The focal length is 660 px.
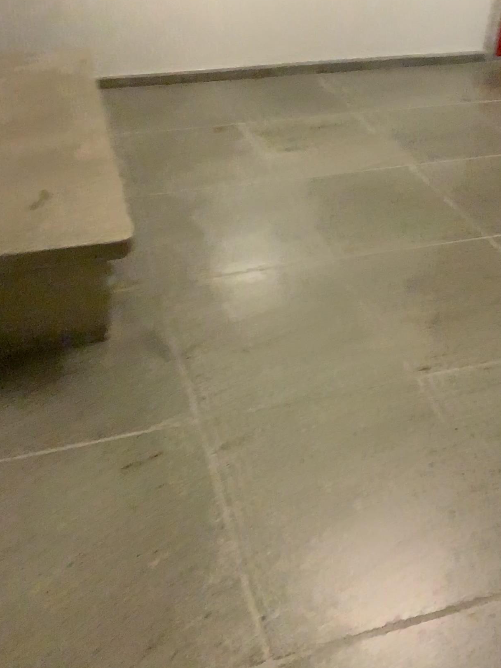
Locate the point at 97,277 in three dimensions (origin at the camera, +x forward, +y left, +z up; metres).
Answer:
(1.98, 0.46, 0.17)

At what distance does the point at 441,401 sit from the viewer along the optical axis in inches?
76.7

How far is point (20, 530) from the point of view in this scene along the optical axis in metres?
1.60

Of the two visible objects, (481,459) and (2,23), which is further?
(2,23)

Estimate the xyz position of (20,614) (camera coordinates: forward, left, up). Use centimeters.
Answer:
(144, 49, -60)

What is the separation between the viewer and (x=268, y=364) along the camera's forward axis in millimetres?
2067

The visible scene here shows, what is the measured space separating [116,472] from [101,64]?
9.47 ft

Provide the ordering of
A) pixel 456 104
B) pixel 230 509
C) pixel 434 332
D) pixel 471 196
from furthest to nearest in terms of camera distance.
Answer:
1. pixel 456 104
2. pixel 471 196
3. pixel 434 332
4. pixel 230 509

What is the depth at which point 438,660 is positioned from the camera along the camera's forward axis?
1377 mm

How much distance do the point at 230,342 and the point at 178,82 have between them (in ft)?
8.04

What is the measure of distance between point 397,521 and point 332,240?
4.29 ft

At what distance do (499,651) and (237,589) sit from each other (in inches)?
22.2

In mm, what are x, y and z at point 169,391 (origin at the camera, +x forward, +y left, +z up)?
(1967, 241, -170)

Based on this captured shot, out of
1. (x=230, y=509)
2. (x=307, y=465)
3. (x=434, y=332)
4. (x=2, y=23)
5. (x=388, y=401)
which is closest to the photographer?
(x=230, y=509)

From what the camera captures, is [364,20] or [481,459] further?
[364,20]

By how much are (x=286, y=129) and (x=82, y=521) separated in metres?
2.51

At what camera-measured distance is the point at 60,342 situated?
211cm

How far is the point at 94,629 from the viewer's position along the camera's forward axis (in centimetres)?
142

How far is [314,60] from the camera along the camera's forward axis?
13.7ft

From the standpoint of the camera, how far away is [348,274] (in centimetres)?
245

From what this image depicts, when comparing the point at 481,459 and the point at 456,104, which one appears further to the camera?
the point at 456,104

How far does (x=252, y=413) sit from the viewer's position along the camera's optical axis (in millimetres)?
1905

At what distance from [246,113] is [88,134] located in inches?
62.1
